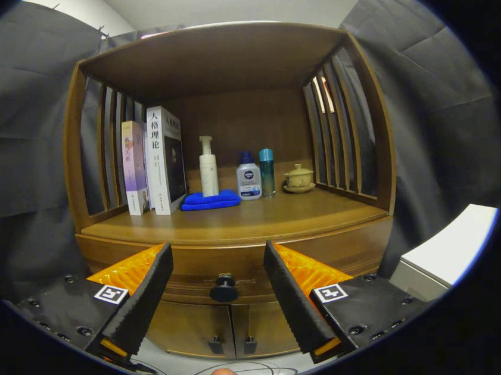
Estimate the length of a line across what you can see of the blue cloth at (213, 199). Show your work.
Actual size: about 12.6 cm
Endpoints: (183, 202), (239, 197)
Apparent size = sqrt((239 - 183)^2 + (202 - 197)^2) = 56 px
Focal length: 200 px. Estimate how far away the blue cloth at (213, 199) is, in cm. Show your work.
Depth = focal length * actual size / apparent size = 200 * 12.6 / 56 = 45.0 cm
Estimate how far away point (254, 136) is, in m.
0.57
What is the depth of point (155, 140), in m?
0.39
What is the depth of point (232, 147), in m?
0.58
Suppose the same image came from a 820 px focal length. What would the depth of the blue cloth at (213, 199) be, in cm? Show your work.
Depth = focal length * actual size / apparent size = 820 * 12.6 / 56 = 184.5 cm
